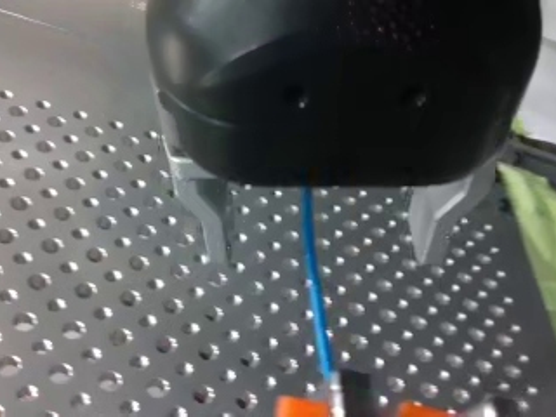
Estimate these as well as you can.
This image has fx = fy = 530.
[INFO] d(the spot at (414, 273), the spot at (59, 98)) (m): 0.234
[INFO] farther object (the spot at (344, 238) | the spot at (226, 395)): spot at (344, 238)
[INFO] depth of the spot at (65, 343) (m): 0.227
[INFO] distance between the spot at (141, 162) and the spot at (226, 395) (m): 0.138
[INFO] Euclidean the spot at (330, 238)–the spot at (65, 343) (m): 0.158
